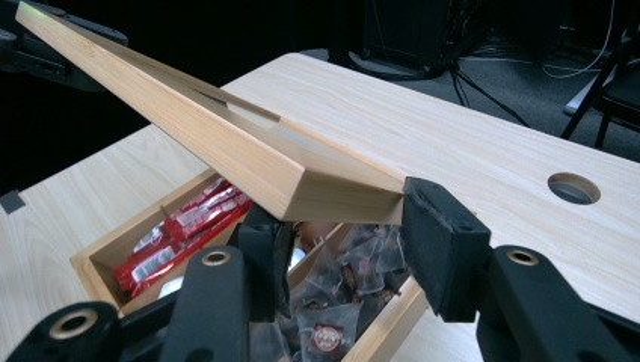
distance camera to the tea bags seen at (343, 290) - 10 inches.
the point at (272, 166)-to-point at (94, 275) depth gap - 7 inches.
depth of the point at (370, 303) - 9 inches.
camera depth of the point at (587, 100) - 37 inches.
direct distance the point at (584, 181)–the tea bags seen at (343, 290) - 13 inches.
